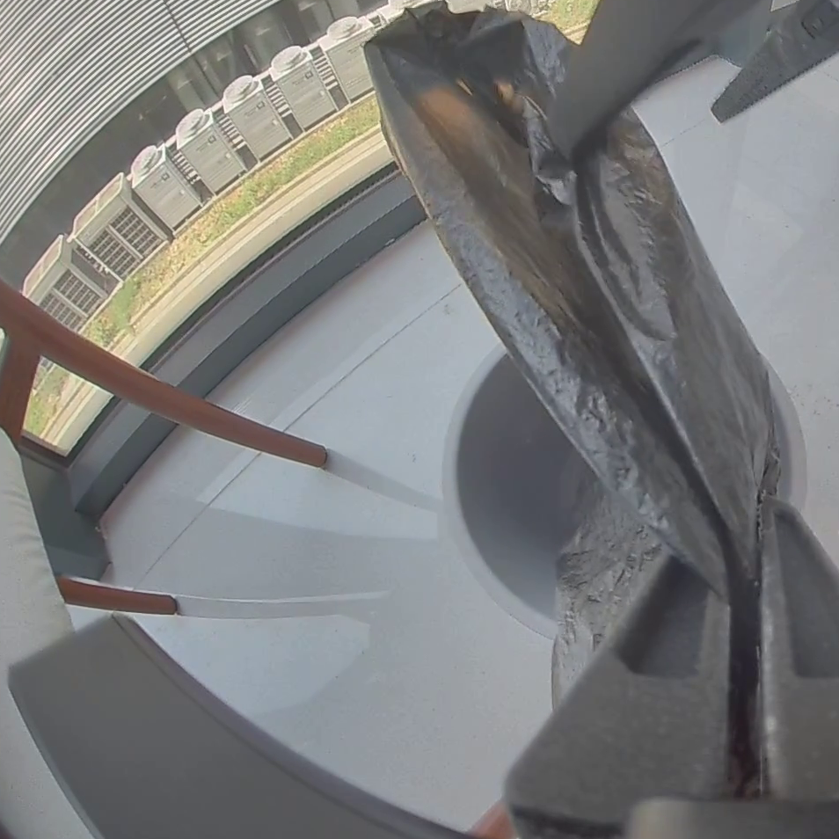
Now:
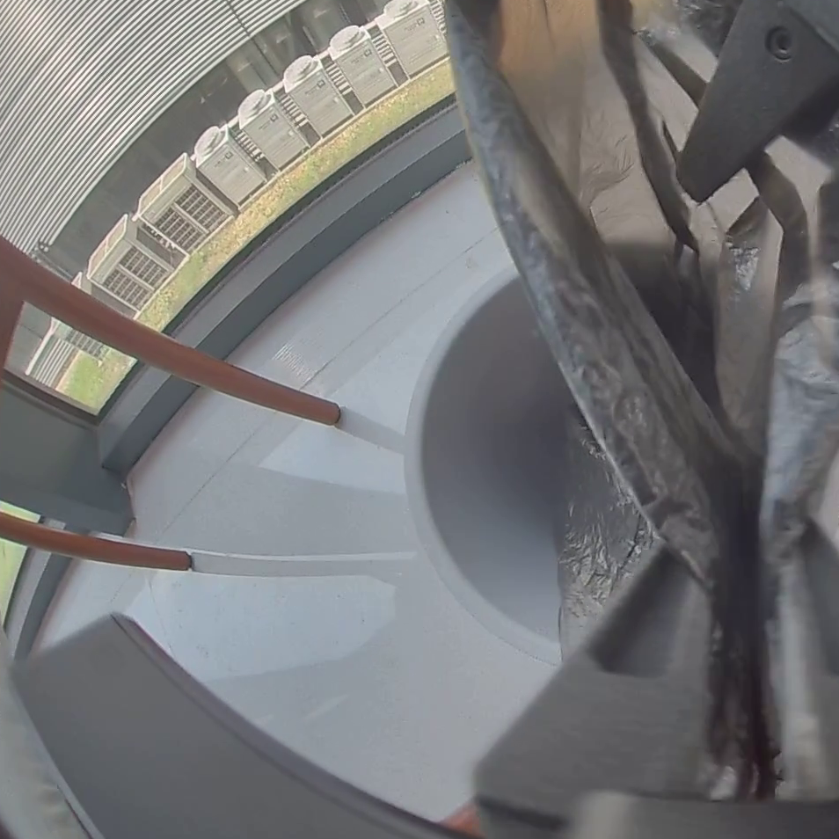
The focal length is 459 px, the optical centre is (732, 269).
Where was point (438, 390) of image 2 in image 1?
[465, 434]
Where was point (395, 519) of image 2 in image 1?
[388, 556]
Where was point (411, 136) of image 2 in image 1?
[384, 186]
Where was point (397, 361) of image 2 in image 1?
[380, 406]
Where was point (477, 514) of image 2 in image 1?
[500, 539]
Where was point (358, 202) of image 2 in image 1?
[335, 251]
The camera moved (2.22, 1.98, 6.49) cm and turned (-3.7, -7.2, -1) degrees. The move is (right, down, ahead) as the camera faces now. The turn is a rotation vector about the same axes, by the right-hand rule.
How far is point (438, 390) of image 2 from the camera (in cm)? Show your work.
In image 1: (465, 434)
Lens distortion: too large to triangulate
Estimated depth ~ 22.0 cm
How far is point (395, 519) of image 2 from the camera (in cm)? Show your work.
In image 1: (388, 556)
Lens distortion: too large to triangulate
Estimated depth ~ 37.3 cm
